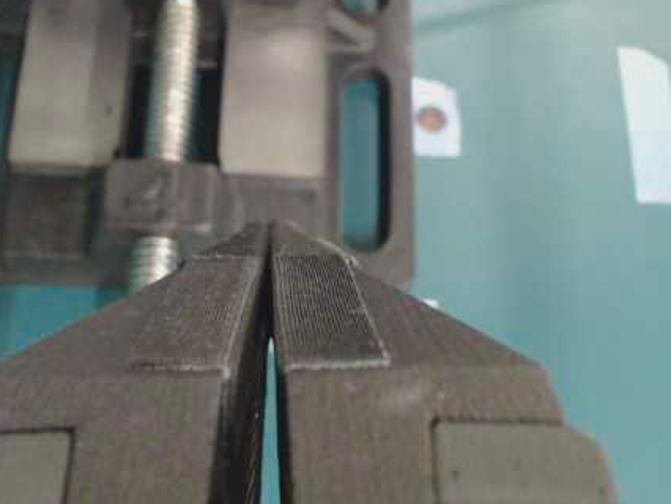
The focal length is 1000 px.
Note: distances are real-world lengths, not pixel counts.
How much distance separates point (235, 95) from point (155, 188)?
5.2 cm

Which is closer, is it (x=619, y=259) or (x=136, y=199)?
(x=136, y=199)

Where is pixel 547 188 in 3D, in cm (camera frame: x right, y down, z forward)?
(7.1, -2.2, 34.0)

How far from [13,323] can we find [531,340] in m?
0.161

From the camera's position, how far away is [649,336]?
1.063 feet

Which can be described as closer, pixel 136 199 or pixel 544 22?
pixel 136 199

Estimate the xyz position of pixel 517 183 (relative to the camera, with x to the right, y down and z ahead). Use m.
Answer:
(0.061, -0.023, 0.339)

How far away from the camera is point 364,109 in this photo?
34.3cm

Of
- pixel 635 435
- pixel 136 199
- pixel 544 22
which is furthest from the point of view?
pixel 544 22

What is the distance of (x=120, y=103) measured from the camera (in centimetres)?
30.5

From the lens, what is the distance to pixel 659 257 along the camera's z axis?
13.16 inches

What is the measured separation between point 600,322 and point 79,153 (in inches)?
6.74

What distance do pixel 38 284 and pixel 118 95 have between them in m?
0.063

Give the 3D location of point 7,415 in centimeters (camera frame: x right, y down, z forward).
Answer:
(-2.7, 1.4, 8.3)

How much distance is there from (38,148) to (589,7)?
0.205 meters

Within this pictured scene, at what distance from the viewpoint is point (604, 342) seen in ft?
1.055

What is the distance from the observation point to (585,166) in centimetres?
34.4

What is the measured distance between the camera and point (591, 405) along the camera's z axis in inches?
12.35

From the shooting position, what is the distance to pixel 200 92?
331 mm

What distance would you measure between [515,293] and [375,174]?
0.197 feet

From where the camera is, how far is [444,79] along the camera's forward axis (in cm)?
35.1

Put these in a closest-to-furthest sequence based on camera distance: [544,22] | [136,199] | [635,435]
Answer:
[136,199] → [635,435] → [544,22]

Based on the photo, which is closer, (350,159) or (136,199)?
(136,199)
